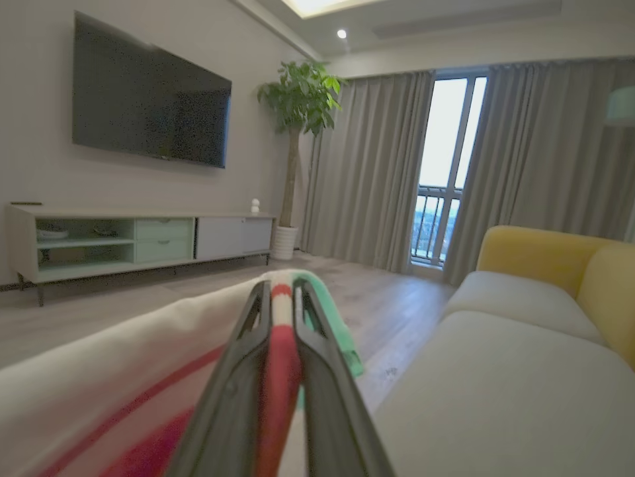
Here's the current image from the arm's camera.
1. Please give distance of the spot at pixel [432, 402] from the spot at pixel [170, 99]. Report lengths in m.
Around 2.412 m.
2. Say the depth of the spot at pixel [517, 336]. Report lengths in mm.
Around 1078 mm.
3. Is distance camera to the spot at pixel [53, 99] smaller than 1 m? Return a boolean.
False
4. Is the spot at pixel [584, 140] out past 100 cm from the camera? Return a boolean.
True
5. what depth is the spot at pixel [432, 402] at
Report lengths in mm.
Around 640 mm.
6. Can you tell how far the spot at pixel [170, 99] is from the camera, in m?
Around 2.248 m.
